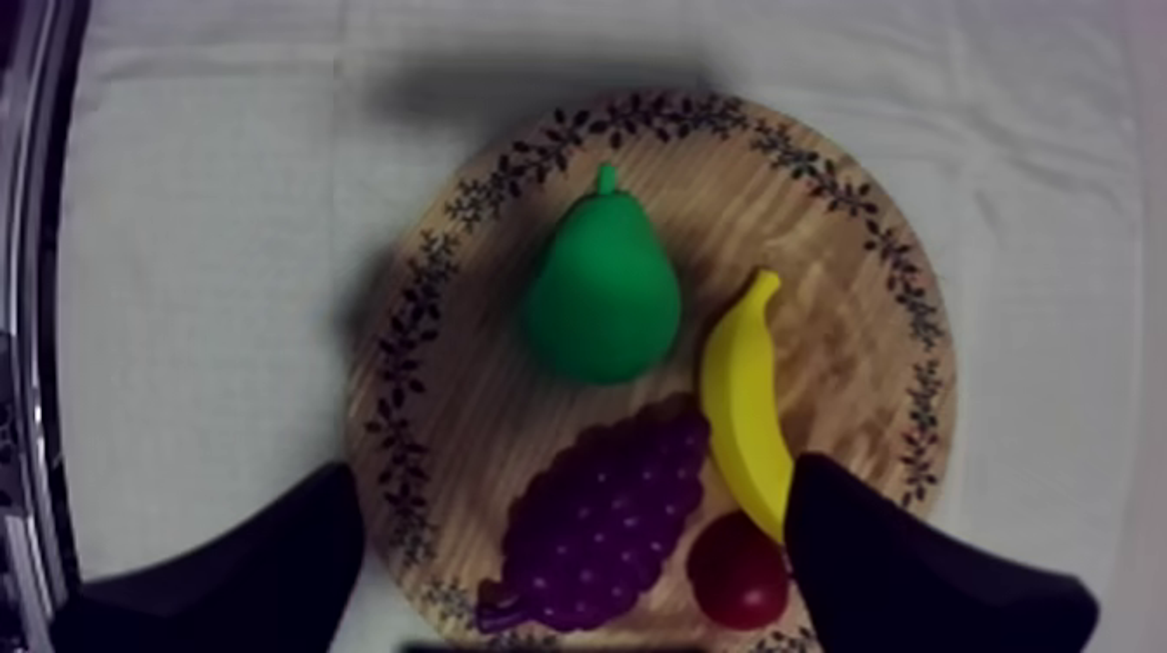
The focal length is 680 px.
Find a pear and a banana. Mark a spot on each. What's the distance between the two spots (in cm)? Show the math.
Pear: pixel (601, 296), depth: about 24.6 cm
Banana: pixel (747, 408), depth: about 28.3 cm
Difference across the image: about 7.7 cm
Depth difference = 28.3 - 24.6 = 3.7 cm
Total distance = sqrt(difference across the image^2 + depth difference^2) = sqrt(7.7^2 + 3.7^2) = 8.5 cm
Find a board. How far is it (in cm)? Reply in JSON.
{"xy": [836, 261], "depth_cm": 31.6}
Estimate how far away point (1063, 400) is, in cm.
35.9
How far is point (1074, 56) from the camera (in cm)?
34.8
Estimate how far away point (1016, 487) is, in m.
0.355
